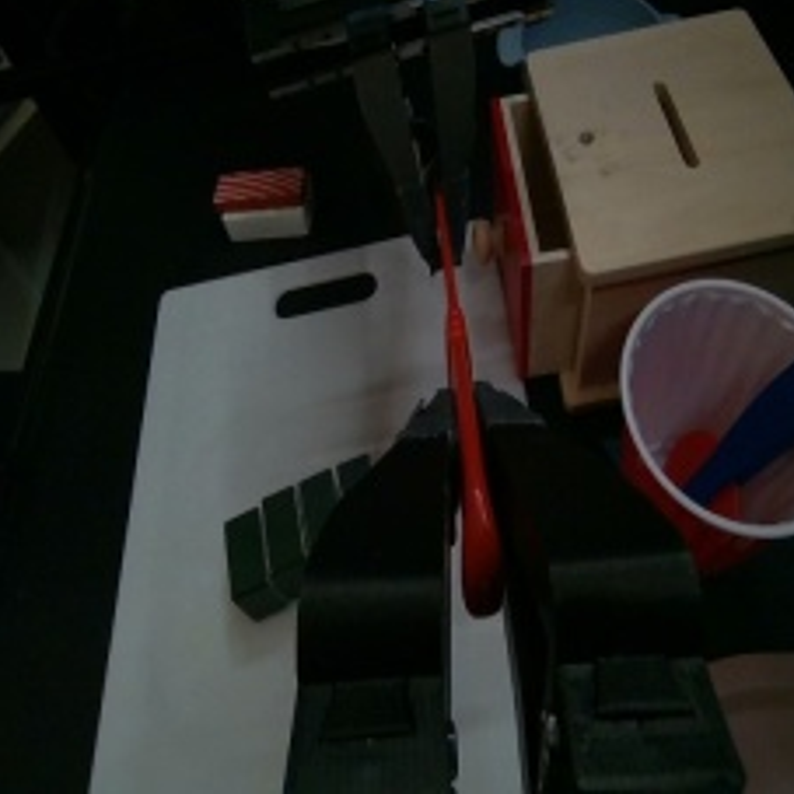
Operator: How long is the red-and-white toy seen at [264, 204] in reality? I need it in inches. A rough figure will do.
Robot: Around 3 in
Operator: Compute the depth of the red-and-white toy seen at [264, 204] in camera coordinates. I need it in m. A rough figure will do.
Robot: Around 0.43 m
